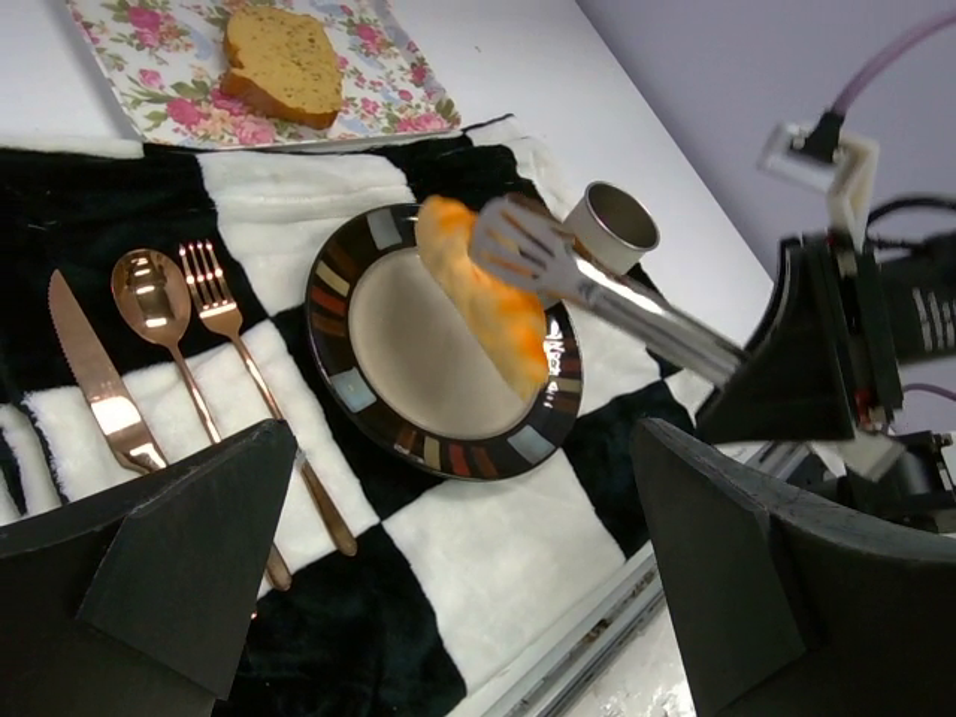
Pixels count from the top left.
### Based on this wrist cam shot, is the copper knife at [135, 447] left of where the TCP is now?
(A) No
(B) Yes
(B) Yes

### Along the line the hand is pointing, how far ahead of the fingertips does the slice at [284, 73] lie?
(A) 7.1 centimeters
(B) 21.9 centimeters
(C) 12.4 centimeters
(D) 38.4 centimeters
(D) 38.4 centimeters

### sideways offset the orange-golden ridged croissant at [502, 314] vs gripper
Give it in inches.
0.7 inches to the right

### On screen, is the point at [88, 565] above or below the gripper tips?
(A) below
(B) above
(A) below

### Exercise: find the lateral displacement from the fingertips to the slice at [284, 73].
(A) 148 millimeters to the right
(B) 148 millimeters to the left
(B) 148 millimeters to the left

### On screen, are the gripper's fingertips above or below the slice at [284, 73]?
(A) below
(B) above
(A) below

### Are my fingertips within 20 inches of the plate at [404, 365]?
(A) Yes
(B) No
(A) Yes

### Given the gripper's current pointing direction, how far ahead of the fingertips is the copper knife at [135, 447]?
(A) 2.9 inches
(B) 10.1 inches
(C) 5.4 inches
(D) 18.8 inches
(A) 2.9 inches

